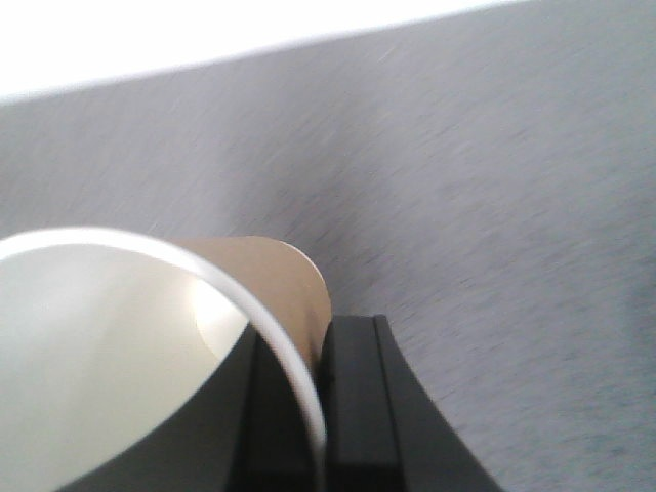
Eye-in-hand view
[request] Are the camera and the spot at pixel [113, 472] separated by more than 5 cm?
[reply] Yes
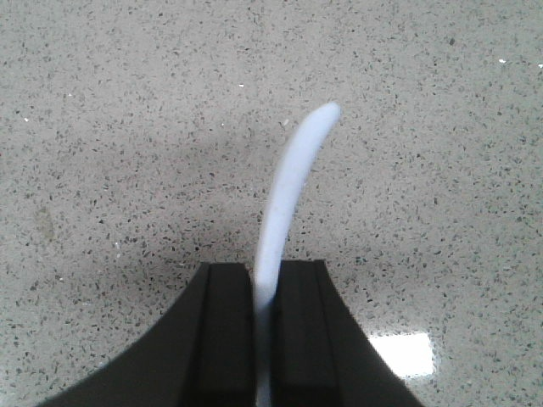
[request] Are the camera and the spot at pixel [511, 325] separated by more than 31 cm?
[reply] No
